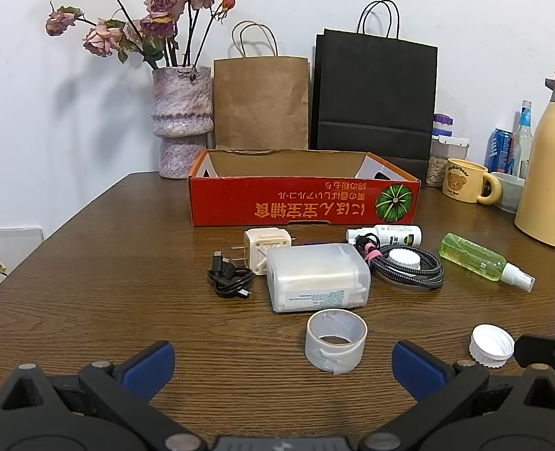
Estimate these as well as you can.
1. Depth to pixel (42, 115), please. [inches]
About 29.0 inches.
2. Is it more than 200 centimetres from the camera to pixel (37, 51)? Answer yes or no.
no
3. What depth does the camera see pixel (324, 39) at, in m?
It's roughly 0.617 metres from the lens.
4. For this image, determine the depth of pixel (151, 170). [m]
Roughly 0.814 metres from the viewpoint.
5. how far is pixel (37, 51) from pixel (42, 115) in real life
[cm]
It comes to 18.9 centimetres.
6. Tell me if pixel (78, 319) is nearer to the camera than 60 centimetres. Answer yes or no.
yes
